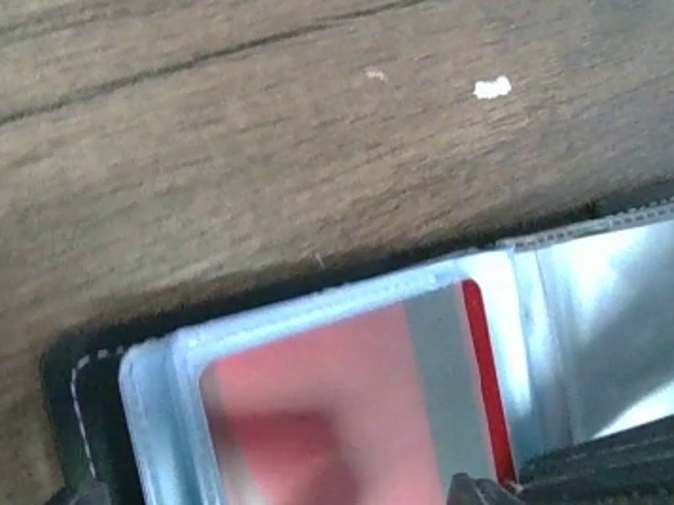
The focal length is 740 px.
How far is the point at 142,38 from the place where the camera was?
0.112 metres

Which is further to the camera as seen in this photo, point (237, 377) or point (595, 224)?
point (595, 224)

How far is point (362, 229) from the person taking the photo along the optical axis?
0.128 meters

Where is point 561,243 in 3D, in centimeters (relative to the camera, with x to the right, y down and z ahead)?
(3.9, -0.2, 13.5)

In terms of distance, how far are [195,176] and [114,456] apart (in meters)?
0.044

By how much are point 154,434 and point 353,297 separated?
0.036m

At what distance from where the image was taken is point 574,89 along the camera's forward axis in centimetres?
15.2

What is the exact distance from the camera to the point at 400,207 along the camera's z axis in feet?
0.431

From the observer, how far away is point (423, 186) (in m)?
0.134

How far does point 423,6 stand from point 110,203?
6.8cm

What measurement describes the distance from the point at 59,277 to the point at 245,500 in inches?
1.67

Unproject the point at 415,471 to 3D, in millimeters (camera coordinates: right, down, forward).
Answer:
(12, 35, 118)

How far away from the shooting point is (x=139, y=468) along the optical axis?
4.07 inches

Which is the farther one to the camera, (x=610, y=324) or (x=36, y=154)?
(x=610, y=324)

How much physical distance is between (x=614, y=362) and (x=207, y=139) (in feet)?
0.270

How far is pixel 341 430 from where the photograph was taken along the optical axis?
0.114 meters

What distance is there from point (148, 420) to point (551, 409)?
6.9 cm

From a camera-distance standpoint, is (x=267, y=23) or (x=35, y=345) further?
(x=267, y=23)

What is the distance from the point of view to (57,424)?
0.334 ft

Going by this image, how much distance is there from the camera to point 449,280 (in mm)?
125

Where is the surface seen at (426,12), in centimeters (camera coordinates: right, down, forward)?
(1.6, -4.4, 13.7)
